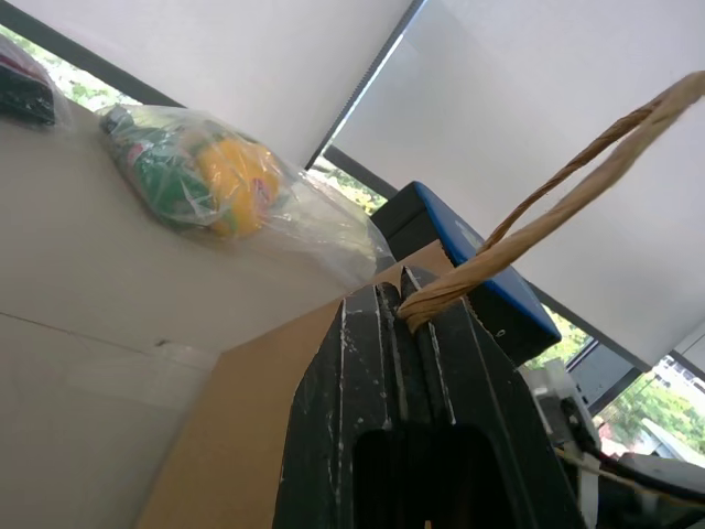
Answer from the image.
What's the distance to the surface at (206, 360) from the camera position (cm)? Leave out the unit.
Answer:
29.5
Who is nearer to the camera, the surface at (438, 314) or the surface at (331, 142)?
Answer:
surface at (438, 314)
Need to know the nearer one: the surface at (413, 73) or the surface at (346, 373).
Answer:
surface at (346, 373)
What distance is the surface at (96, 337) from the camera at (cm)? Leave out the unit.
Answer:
25.4
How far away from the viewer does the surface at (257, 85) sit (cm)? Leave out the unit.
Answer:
70.8
